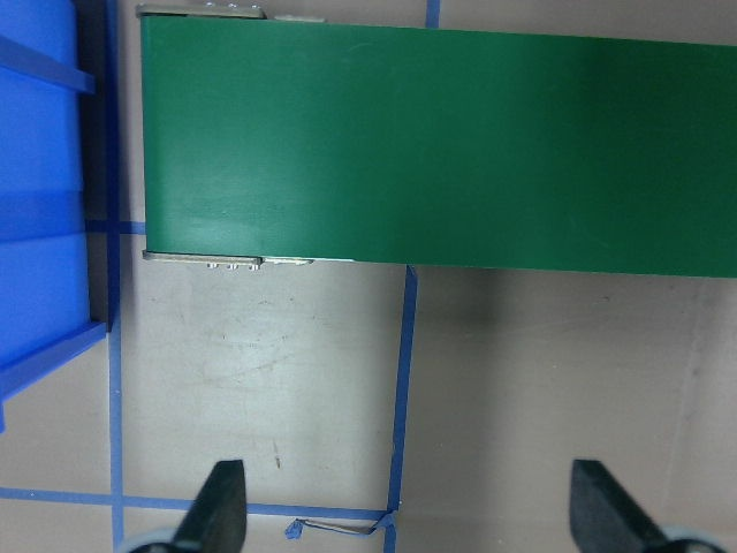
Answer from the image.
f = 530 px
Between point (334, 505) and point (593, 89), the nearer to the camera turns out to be point (593, 89).
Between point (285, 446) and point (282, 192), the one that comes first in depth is point (282, 192).
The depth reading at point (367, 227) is 0.357 meters.
